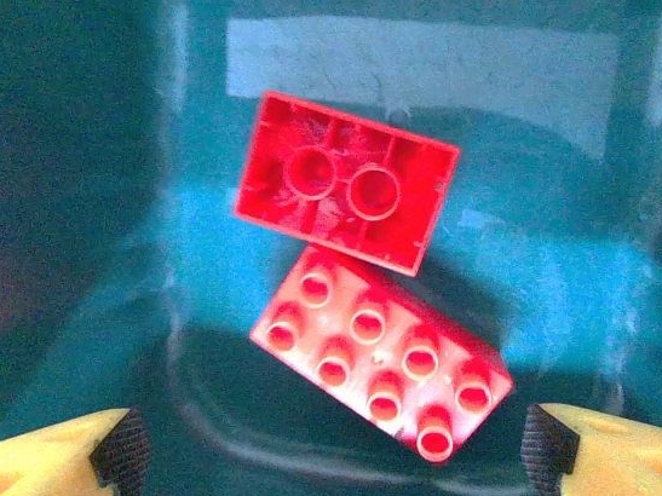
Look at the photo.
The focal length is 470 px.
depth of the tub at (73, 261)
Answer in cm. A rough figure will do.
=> approximately 11 centimeters
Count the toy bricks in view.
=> Two toy bricks
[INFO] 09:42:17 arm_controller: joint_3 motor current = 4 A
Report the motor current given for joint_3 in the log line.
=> 4 A
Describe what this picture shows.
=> Two red plastic toy bricks, one upside down and one with its studs facing up, lie in a blue-green container, with yellow and black gripper fingertips at the lower corners.
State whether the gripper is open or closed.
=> The gripper is open.
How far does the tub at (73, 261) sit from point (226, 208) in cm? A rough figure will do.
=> approximately 4 centimeters
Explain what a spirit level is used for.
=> A spirit level is used to check whether a surface is perfectly horizontal or vertical.
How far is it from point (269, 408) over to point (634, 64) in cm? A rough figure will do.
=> approximately 14 centimeters
